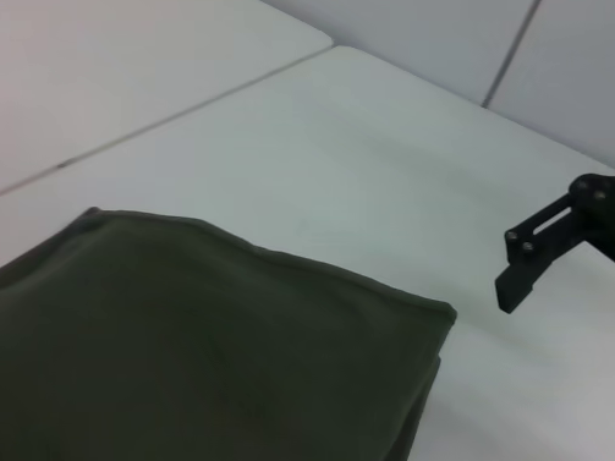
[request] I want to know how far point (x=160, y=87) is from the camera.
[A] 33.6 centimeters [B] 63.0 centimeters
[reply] [B] 63.0 centimeters
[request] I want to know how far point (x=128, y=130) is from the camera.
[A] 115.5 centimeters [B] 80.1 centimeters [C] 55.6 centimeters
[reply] [C] 55.6 centimeters
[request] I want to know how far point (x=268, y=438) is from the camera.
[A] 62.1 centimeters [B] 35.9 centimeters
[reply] [B] 35.9 centimeters
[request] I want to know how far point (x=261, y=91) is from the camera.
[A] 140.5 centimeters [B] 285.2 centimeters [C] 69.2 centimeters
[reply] [C] 69.2 centimeters
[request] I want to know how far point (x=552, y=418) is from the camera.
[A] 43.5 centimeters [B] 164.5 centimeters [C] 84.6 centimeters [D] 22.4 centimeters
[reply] [A] 43.5 centimeters
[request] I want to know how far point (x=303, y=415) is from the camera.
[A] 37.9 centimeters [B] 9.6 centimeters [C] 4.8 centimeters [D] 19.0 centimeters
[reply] [A] 37.9 centimeters
